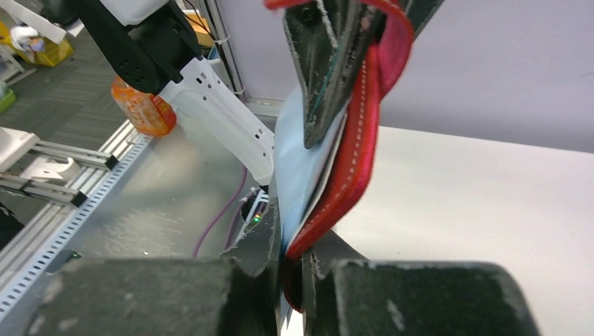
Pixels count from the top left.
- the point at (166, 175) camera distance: 68.4cm
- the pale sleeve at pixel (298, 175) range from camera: 10.5cm
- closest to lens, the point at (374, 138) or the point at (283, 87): The point at (374, 138)
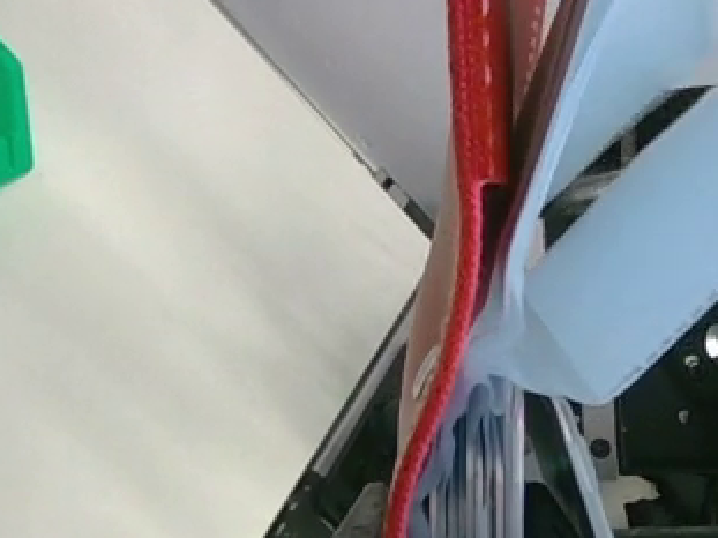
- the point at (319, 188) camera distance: 84.0cm
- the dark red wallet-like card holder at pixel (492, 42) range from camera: 9.9cm
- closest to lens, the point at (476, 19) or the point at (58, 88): The point at (476, 19)
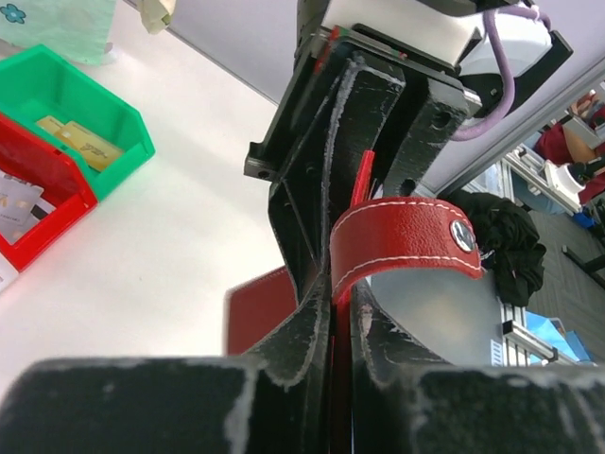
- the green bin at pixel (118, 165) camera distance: 56.3cm
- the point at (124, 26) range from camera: 75.9cm
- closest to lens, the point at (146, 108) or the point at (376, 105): The point at (376, 105)
